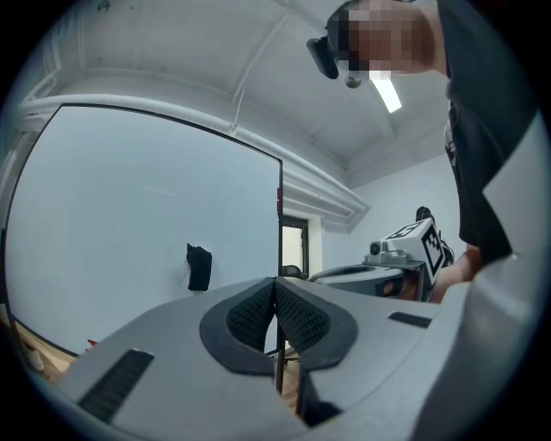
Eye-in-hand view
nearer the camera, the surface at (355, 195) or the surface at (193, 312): The surface at (193, 312)
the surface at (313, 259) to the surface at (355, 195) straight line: 1.3 m
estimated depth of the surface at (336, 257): 2.3 m
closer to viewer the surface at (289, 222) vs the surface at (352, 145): The surface at (289, 222)
